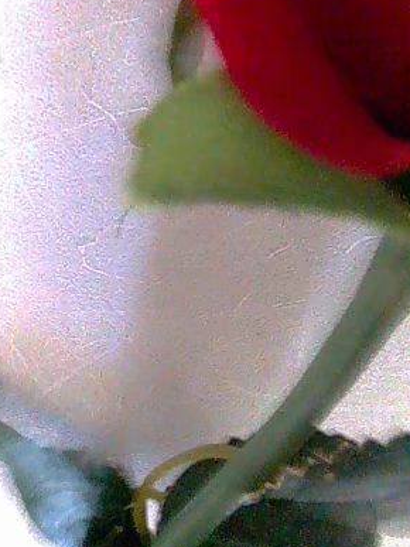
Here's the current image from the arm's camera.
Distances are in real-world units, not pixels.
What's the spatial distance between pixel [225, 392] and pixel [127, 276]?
2.9 centimetres
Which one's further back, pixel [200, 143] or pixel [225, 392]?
pixel [225, 392]
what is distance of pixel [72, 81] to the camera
7.8 centimetres
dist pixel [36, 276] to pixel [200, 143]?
3.7 centimetres
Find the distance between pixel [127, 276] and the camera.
9.2 centimetres
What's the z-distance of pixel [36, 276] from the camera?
9.2 centimetres
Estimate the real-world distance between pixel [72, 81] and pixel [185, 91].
1.7 centimetres
